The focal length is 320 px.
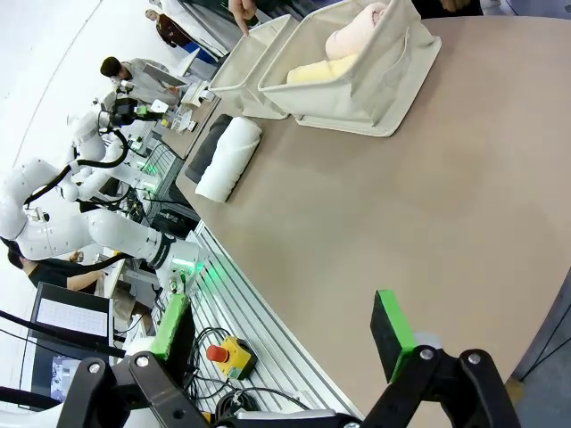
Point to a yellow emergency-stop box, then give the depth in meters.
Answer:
(228,357), 0.679 meters

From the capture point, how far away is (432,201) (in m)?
0.37

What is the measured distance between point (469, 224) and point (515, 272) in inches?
3.10

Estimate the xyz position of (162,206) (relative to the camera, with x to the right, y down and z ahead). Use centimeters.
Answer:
(-86.0, -10.0, 213.1)

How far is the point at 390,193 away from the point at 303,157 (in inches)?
9.04

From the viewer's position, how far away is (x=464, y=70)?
389mm

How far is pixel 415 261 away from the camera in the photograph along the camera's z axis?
14.00 inches

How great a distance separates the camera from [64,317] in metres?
1.03

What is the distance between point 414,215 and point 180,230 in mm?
2166

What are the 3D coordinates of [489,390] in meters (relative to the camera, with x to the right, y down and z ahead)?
(0.058, 0.048, 0.070)

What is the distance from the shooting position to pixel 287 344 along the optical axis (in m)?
0.65

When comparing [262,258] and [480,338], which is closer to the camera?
[480,338]

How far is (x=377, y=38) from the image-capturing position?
0.37 m

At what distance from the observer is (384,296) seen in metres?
0.12

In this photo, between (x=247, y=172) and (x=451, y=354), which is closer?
(x=451, y=354)

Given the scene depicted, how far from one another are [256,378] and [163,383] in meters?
0.68

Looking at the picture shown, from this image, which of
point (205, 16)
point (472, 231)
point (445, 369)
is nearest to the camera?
point (445, 369)

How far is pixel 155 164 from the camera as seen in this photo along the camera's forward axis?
8.511 feet
